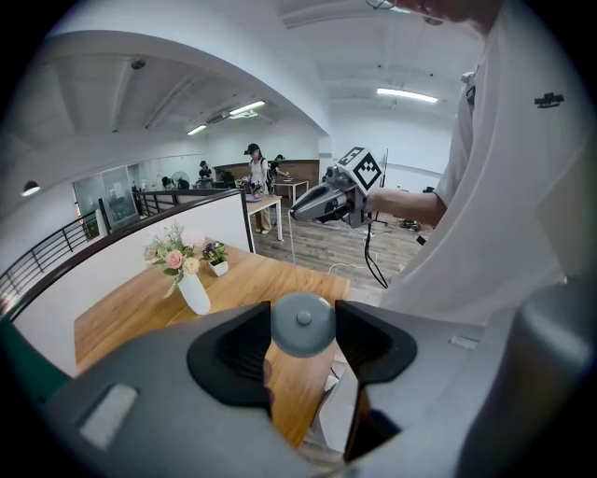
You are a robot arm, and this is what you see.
With point (265, 305) set to zero depth, point (179, 257) sits at 17 centimeters.
As far as I can tell, the case located at (303, 324) is 9 centimeters from the camera.
In this image, point (287, 236) is behind point (235, 227) by roughly 137 centimeters.
The camera's distance to point (262, 295) comes out to 50 centimeters.
From where the picture was taken, point (187, 236) is about 32 centimeters away.
The picture puts point (297, 164) at a depth of 445 centimeters.
From the case located at (303, 324) to point (297, 164) it is 499 centimeters.
From point (287, 236) to point (265, 305) it is 248 centimeters.
